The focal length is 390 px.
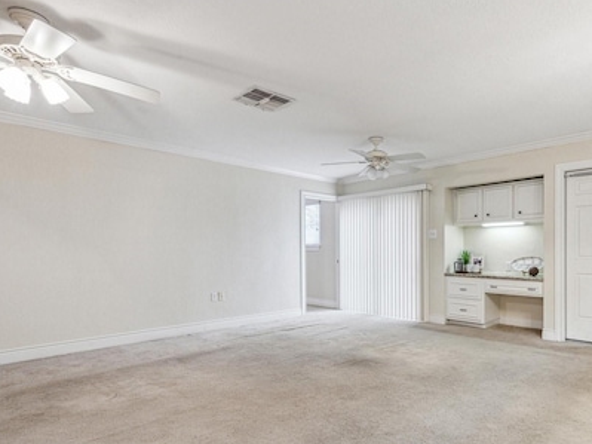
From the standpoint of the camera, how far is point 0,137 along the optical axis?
465cm

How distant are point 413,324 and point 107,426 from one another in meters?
4.19

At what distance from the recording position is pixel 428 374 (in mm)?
3273

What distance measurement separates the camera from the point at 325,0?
2325mm

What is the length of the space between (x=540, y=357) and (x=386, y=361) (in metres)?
1.61

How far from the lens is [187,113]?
14.4ft

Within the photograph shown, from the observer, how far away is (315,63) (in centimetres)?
305

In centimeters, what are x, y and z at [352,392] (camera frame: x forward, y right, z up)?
(298, 46, -135)

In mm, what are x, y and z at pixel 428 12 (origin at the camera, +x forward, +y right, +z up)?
(2323, 797, 1232)

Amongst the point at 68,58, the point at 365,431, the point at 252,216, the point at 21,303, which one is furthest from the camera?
the point at 252,216

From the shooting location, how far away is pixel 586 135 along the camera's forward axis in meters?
4.12

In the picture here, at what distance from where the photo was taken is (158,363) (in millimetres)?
4231

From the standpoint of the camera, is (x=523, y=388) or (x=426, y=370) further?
(x=426, y=370)

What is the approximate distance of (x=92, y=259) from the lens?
5.04 metres

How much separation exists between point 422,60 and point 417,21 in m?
0.49

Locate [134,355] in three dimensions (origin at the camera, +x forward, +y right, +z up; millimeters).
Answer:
(4570, -1698, -1472)

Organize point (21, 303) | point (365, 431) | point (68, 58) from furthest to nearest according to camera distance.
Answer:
point (21, 303), point (68, 58), point (365, 431)

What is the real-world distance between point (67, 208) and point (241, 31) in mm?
3243

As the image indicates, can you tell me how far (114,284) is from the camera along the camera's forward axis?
5.16 metres

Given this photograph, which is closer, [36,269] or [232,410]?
[232,410]

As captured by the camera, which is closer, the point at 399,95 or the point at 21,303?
the point at 399,95

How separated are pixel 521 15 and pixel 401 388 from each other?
2736 millimetres

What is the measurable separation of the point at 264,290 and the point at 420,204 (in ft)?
9.40
